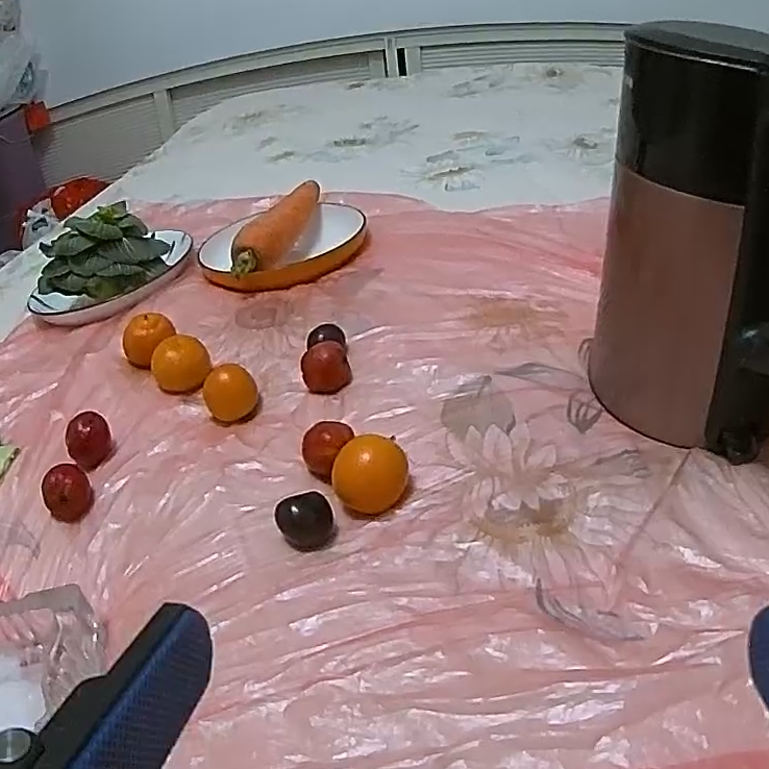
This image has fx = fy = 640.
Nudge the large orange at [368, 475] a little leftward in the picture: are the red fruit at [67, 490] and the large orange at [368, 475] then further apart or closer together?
closer together
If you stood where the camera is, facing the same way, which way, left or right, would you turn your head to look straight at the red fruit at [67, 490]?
left
